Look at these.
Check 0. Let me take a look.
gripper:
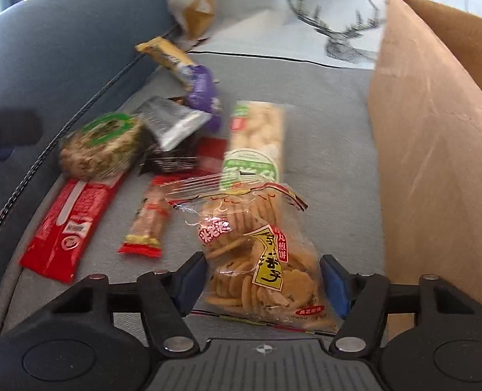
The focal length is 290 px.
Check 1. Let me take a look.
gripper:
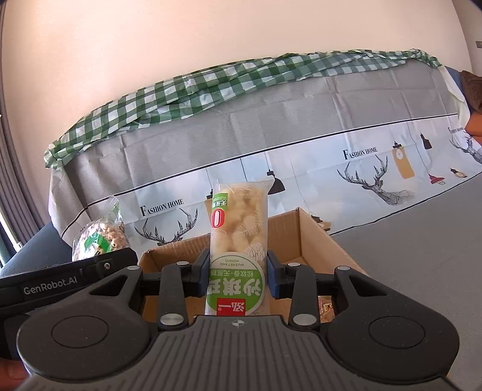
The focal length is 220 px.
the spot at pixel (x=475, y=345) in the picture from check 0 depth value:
43 mm
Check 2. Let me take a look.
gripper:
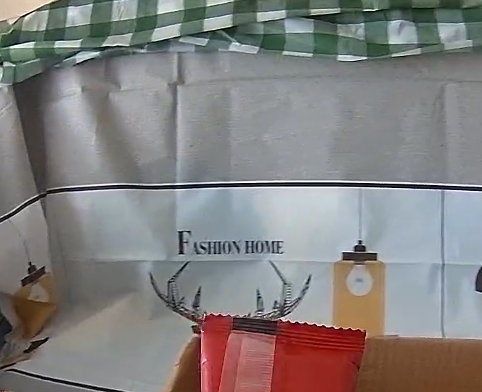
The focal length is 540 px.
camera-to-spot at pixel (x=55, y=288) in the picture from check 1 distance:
84 mm
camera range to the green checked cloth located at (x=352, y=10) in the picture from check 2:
612 mm
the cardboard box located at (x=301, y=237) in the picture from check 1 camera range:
387 mm
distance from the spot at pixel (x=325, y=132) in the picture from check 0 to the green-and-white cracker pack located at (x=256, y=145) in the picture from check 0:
96 mm
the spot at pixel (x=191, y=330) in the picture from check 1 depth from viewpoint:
52 mm
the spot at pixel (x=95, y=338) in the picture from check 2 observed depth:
599 mm
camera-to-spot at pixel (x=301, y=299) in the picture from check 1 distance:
68 mm
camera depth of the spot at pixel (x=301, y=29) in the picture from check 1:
612 mm
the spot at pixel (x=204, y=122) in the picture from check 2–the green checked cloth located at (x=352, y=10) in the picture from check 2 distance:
223 mm
